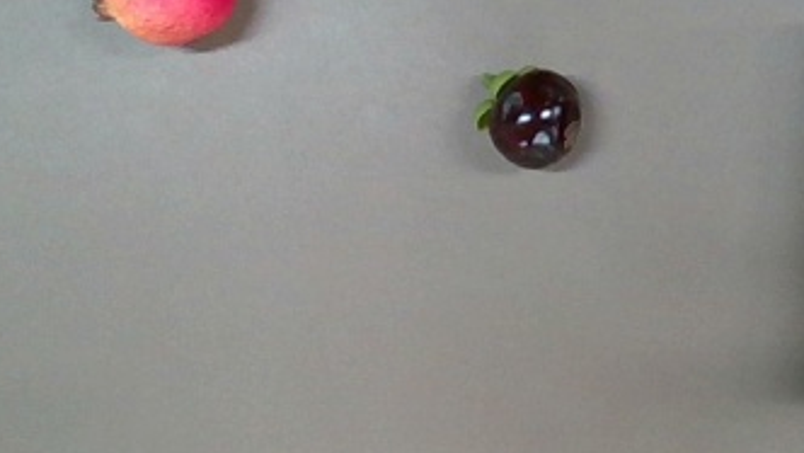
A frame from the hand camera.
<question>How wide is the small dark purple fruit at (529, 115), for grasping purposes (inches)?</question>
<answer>2.5 inches</answer>
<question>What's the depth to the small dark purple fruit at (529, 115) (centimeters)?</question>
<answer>56.5 centimeters</answer>
